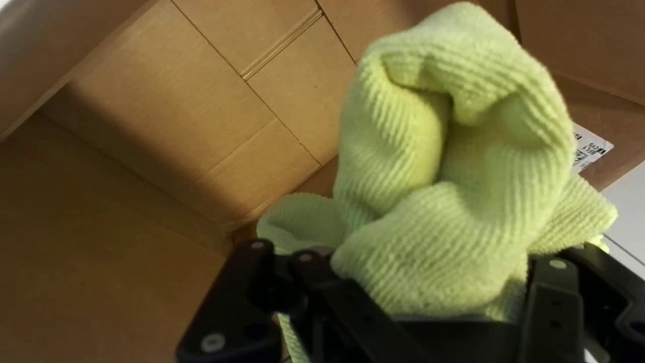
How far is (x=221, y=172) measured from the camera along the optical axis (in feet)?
1.593

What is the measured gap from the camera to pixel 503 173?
89 millimetres

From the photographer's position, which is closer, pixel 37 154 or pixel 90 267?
pixel 90 267

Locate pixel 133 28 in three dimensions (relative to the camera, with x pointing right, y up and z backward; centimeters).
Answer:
(-18.3, 14.8, -35.5)

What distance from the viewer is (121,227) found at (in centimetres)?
36.1

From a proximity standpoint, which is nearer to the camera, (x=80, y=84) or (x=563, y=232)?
(x=563, y=232)

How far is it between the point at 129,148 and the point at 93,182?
6.6 cm

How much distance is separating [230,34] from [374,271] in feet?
1.180

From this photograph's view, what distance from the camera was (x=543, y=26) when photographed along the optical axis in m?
0.394

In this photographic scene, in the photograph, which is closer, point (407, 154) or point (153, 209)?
point (407, 154)

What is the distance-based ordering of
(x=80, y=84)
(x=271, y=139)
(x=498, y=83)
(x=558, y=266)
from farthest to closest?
(x=271, y=139)
(x=80, y=84)
(x=558, y=266)
(x=498, y=83)

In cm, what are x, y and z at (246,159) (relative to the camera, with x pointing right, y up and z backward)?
(-10.3, 3.2, -48.8)

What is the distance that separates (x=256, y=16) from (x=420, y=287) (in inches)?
14.49

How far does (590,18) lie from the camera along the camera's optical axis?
0.339 metres

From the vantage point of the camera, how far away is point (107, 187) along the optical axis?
15.08 inches

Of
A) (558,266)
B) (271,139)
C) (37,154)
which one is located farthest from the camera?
(271,139)

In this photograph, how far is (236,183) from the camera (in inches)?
19.85

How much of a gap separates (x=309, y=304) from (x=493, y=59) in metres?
0.078

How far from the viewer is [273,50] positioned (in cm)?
41.5

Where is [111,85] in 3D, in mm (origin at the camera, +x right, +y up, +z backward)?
(-217, 100, -376)

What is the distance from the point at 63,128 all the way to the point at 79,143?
2.1 cm

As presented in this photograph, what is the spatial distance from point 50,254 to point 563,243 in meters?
0.326

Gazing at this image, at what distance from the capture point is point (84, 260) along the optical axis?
0.301 m
